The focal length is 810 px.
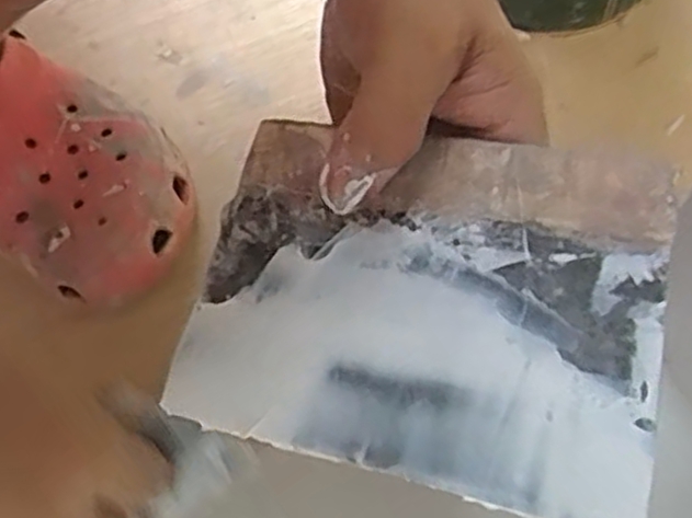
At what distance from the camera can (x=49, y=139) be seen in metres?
0.444

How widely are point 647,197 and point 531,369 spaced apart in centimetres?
5.5

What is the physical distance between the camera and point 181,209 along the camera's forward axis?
1.447 feet

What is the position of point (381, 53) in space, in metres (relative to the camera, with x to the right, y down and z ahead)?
(0.010, -0.055, 0.217)

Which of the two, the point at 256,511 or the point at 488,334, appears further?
the point at 256,511

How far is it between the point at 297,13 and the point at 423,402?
14.19 inches

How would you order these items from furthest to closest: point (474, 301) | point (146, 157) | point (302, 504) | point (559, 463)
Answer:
point (146, 157) → point (302, 504) → point (474, 301) → point (559, 463)

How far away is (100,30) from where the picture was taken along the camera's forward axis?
0.529m

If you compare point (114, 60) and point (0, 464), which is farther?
point (114, 60)

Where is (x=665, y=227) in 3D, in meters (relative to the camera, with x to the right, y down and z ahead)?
(0.084, -0.008, 0.209)

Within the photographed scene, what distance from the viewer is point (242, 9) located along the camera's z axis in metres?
0.523

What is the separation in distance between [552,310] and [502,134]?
0.056 metres

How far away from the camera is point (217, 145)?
48.8cm

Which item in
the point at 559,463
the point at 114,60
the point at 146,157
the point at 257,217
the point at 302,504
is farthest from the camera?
the point at 114,60

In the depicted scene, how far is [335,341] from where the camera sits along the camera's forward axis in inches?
9.19

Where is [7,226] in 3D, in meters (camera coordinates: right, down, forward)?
(-0.176, -0.017, 0.428)

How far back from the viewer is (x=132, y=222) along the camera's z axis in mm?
419

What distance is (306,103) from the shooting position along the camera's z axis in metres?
0.493

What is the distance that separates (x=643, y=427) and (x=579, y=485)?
22mm

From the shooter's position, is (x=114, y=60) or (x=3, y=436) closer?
(x=3, y=436)

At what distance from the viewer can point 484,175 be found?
0.232 metres

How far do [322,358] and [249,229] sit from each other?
0.050 m

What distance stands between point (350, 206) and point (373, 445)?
6.9 centimetres
